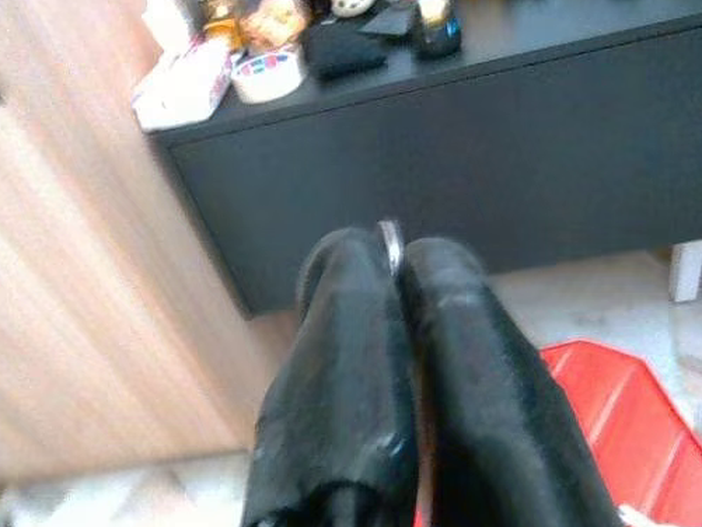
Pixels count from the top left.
- real distance the surface at (563, 314) to the surface at (105, 209): 82.4cm
- real distance the surface at (20, 66) to the surface at (233, 21): 42.6cm
- real distance the surface at (667, 238) to the surface at (201, 306): 70.2cm
- depth of the surface at (233, 21): 93.3cm
- extra camera distance the surface at (563, 314) compared to the surface at (201, 306): 24.6cm
- depth reading for the surface at (133, 352): 78.4cm
- depth at the surface at (667, 238): 83.2cm
